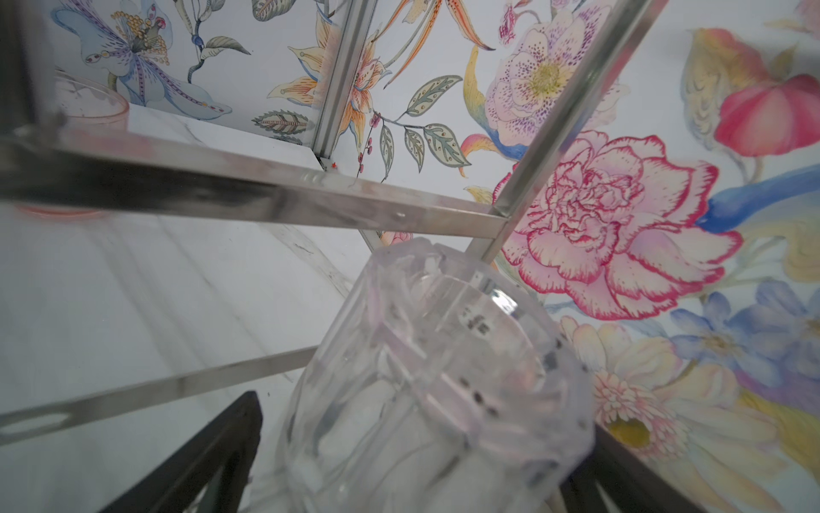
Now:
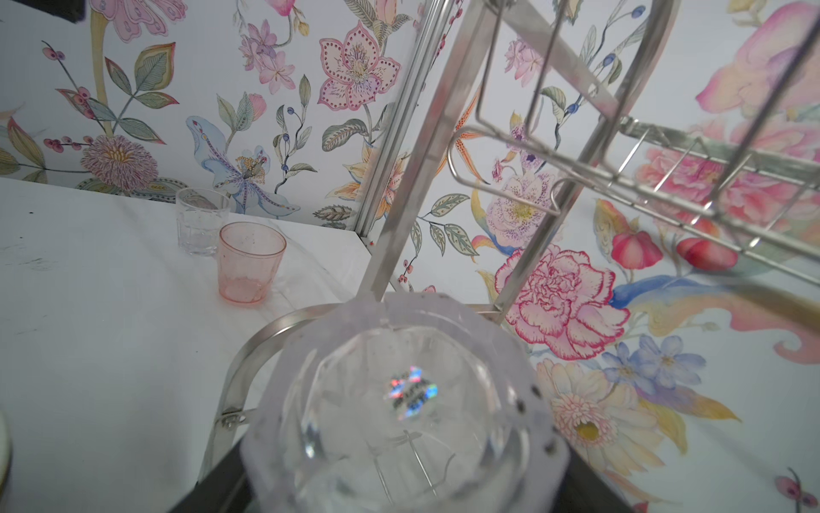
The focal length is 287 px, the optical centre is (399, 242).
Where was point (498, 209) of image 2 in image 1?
[504, 88]
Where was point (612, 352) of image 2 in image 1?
[693, 309]
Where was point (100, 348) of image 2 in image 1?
out of view
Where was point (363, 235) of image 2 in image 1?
[323, 155]
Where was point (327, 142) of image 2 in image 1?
[260, 4]
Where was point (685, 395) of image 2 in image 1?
out of view
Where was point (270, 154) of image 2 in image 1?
[169, 15]
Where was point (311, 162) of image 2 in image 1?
[239, 36]
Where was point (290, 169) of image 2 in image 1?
[206, 45]
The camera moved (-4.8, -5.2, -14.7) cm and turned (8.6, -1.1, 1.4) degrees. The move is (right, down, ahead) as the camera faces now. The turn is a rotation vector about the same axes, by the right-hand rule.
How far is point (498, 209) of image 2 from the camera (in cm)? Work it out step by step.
Same point in image 1: (504, 88)
Lens distortion: small, but non-square pixels can throw off triangulation
Depth by eye ≈ 44.5 cm
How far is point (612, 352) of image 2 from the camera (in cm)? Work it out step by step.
Same point in image 1: (693, 309)
Lens distortion: small
Without the rotation = (693, 309) rotated by (-8.6, 1.1, -1.4) degrees = (721, 350)
Shift in x = 721 - 612 = 109 px
Pixels from centre = 721 - 399 = 322 px
Depth = (focal length × move right - pixels from centre × move ahead) / shift = (287 × (-4.8) - 322 × (-14.7)) / 109 = (-1377.6 - (-4733.4)) / 109 = 3355.8 / 109 = 30.8 cm
